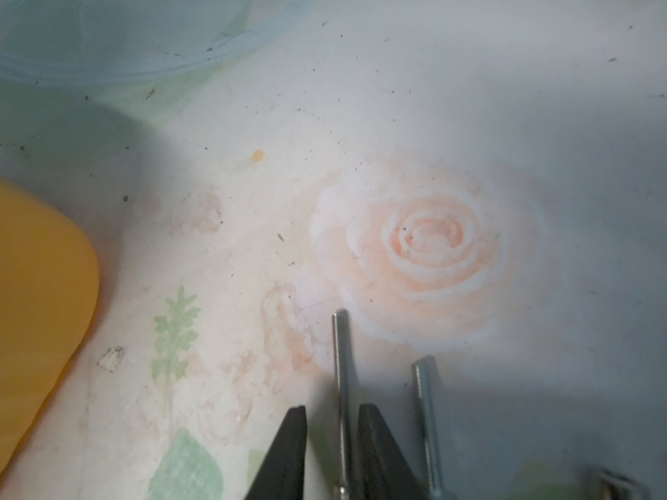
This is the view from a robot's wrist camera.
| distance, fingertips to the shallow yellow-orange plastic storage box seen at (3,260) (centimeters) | 11.6 |
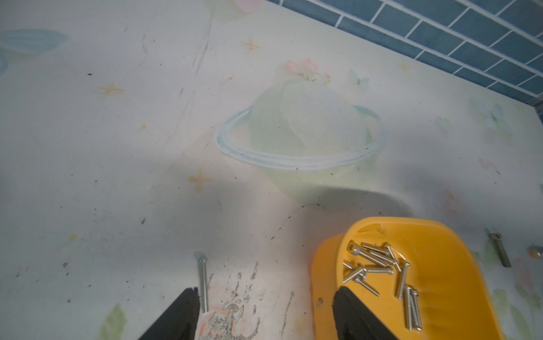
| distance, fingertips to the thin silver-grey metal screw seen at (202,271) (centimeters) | 10.5 |
